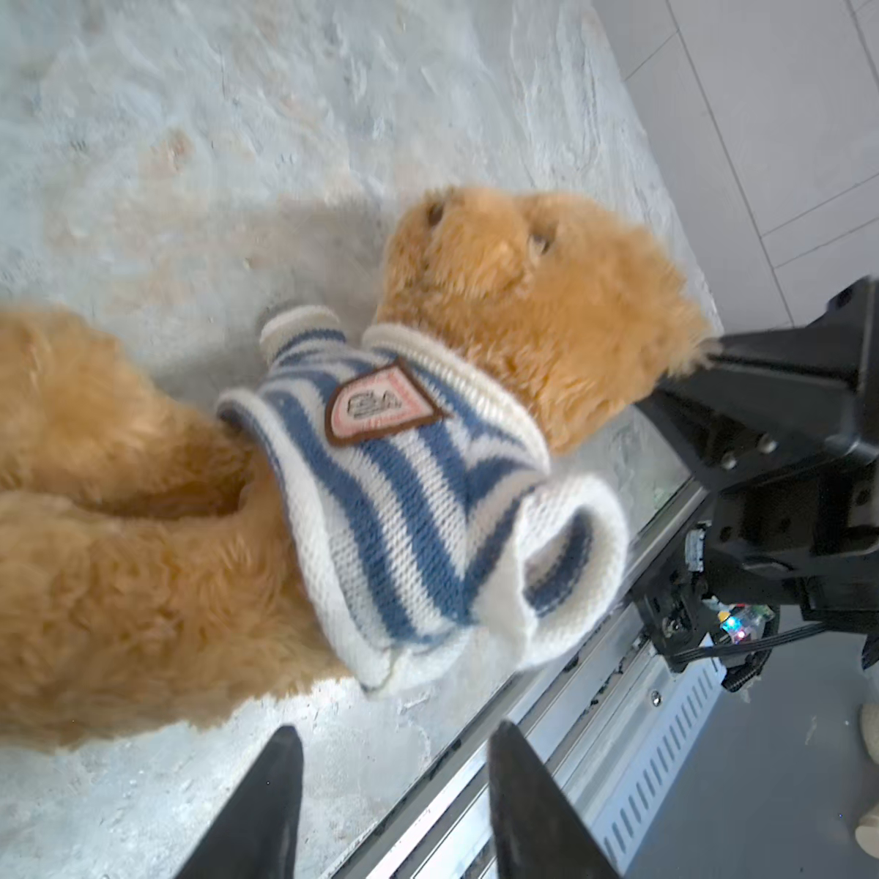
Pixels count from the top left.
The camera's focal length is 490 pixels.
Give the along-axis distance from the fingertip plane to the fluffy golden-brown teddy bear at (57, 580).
Close to 30 millimetres.
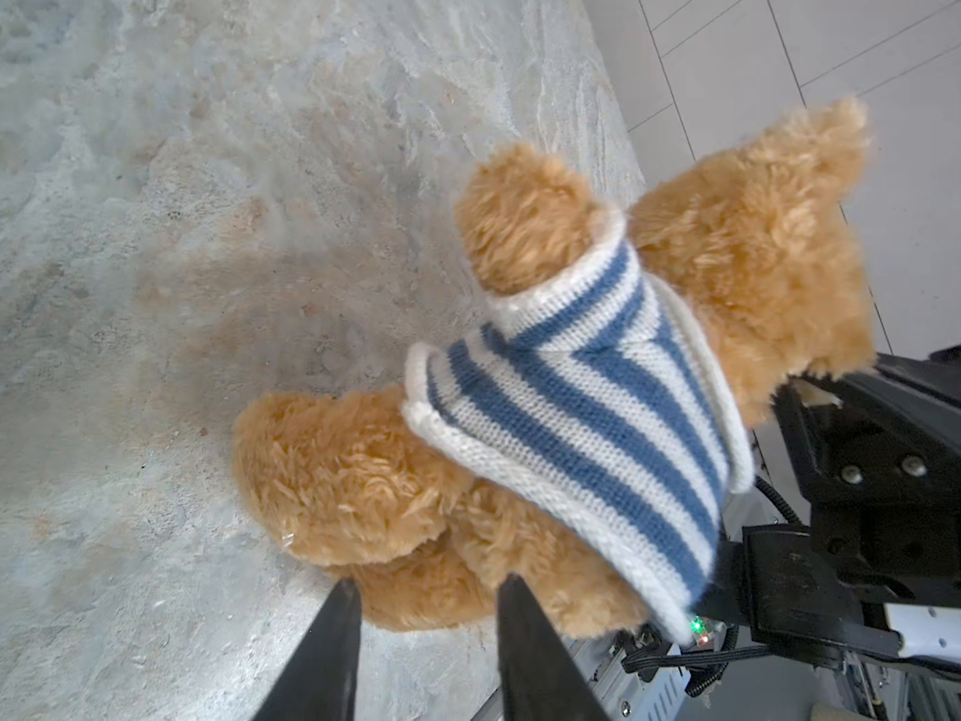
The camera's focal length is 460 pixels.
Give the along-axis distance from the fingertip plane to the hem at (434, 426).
Close to 49 millimetres.
